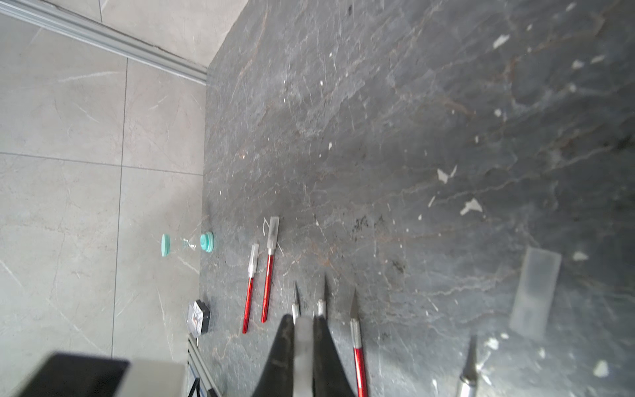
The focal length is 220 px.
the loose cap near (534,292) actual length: 0.04 metres
